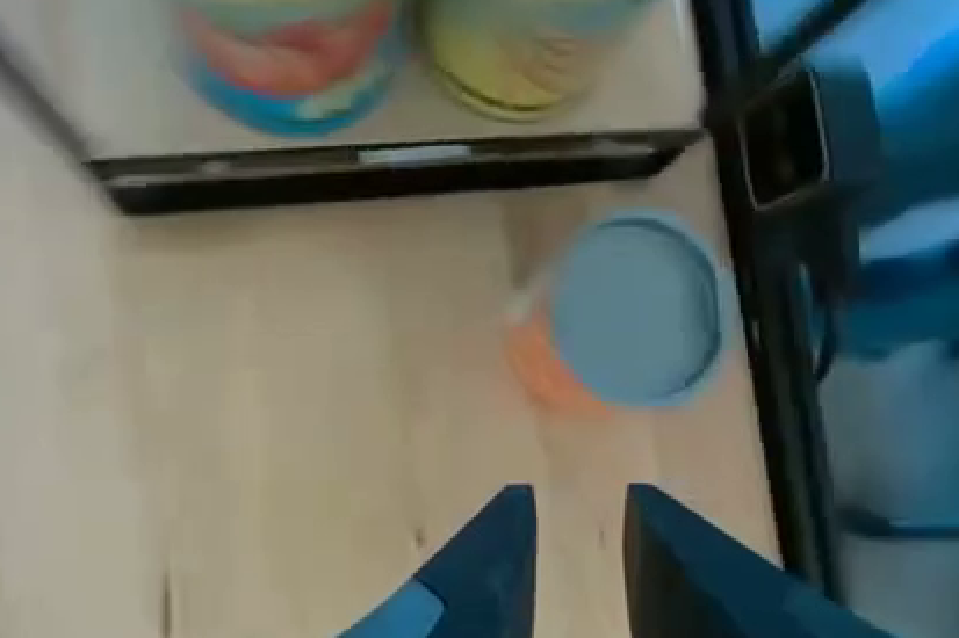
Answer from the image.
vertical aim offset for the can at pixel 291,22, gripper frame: up 7.5 cm
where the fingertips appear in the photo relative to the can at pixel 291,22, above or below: below
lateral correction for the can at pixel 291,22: left 5.9 cm
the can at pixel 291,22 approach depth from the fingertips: 8.9 cm
